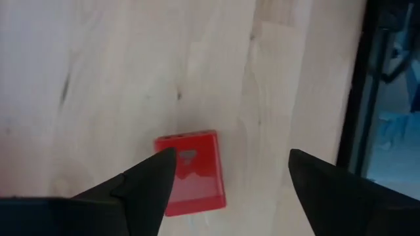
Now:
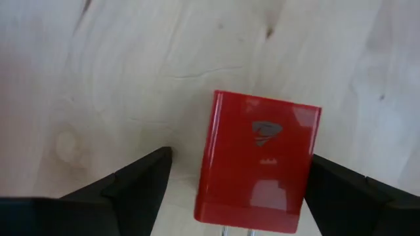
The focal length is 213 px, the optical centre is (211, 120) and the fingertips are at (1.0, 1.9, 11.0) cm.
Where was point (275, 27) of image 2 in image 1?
[182, 92]
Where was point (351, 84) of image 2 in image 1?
[238, 117]
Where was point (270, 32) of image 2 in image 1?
[180, 95]
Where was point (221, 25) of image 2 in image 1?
[148, 96]
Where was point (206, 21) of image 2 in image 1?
[138, 96]
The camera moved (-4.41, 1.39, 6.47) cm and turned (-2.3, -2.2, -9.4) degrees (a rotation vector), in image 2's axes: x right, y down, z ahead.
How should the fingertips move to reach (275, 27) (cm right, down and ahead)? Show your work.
Same point in image 1: (182, 92)
Lens distortion: small
With the camera's turn undone = (182, 92) rotated by (2.3, 2.2, 9.4) degrees = (196, 80)
Disparity in x = 196 - 275 = -79 px
Pixels from centre = 196 - 211 = -15 px
Depth = (focal length * move right - pixels from centre * move ahead) / disparity = (213 * (-4.41) - (-15) * 6.47) / (-79) = (-939.33 - (-97.05)) / (-79) = -842.28 / (-79) = 10.7 cm
Right of the camera = (x - centre x) * depth / focal length = (275 - 211) * 10.7 / 213 = 3.2 cm
Down from the camera = (y - centre y) * depth / focal length = (27 - 120) * 10.7 / 213 = -4.7 cm
From the fingertips = (right, down, depth) - fingertips = (3.2, -4.7, 10.7) - (1.0, 1.9, 11.0) = (2.2, -6.6, -0.3) cm
Would the fingertips close on that exact spot? no
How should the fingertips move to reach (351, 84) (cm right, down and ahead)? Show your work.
Same point in image 1: (238, 117)
Lens distortion: small
With the camera's turn undone = (238, 117) rotated by (2.3, 2.2, 9.4) degrees = (247, 114)
Disparity in x = 247 - 351 = -104 px
Pixels from centre = 247 - 211 = 36 px
Depth = (focal length * move right - pixels from centre * move ahead) / disparity = (213 * (-4.41) - 36 * 6.47) / (-104) = (-939.33 - 232.92) / (-104) = -1172.25 / (-104) = 11.3 cm
Right of the camera = (x - centre x) * depth / focal length = (351 - 211) * 11.3 / 213 = 7.4 cm
Down from the camera = (y - centre y) * depth / focal length = (84 - 120) * 11.3 / 213 = -1.9 cm
From the fingertips = (right, down, depth) - fingertips = (7.4, -1.9, 11.3) - (1.0, 1.9, 11.0) = (6.4, -3.8, 0.3) cm
Would the fingertips close on that exact spot? no
